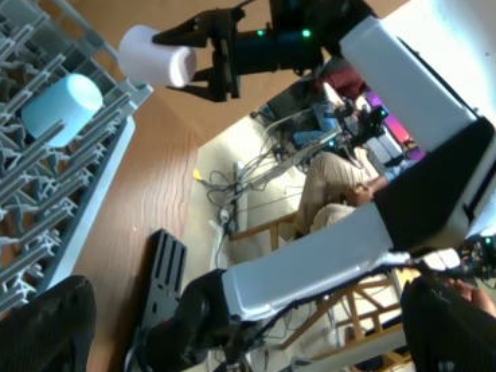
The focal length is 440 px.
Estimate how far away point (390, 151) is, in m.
2.35
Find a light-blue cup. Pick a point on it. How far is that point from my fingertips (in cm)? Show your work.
Where the fingertips would meet: at (247, 298), depth ≈ 9.5 cm
Light-blue cup: at (67, 102), depth ≈ 54.6 cm
Forward = object depth − fingertip depth = 54.6 − 9.5 = 45.1 cm
Right of the fingertips ≈ -23.0 cm
Down from the fingertips ≈ -8.6 cm
Distance = √(forward² + right² + down²) = √(45.1² + (-23.0)² + (-8.6)²) = 51.4 cm
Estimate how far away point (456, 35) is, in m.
3.42
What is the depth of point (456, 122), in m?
0.43
